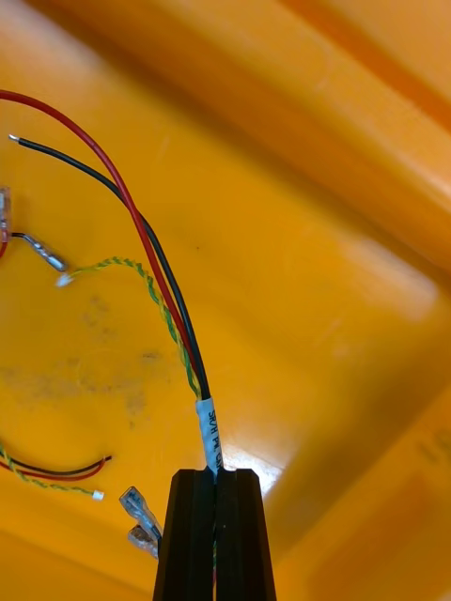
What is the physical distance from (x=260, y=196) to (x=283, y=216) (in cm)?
1.3

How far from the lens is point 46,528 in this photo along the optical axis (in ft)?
0.733

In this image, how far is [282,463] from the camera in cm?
20.8

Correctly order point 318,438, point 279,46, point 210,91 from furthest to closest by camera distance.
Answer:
point 318,438, point 210,91, point 279,46

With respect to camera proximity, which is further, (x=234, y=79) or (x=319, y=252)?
(x=319, y=252)

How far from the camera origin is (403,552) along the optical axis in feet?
0.569

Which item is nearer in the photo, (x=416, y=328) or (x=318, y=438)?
(x=416, y=328)

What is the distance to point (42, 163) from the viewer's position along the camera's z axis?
0.154 meters

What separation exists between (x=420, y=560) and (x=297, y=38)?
20.7 centimetres

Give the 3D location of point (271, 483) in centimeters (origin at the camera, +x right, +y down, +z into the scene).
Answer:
(3.1, 10.6, 21.3)

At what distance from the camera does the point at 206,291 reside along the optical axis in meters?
0.173

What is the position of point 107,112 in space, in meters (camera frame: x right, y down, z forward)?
(-0.044, -0.076, 0.148)

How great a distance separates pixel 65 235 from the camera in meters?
0.164

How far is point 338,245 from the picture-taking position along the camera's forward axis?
16.6cm

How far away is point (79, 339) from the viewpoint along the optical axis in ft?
0.596

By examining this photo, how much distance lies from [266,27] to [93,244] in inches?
4.43

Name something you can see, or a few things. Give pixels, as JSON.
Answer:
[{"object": "cable", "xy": [174, 306]}]

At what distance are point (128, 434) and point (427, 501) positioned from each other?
0.153 meters
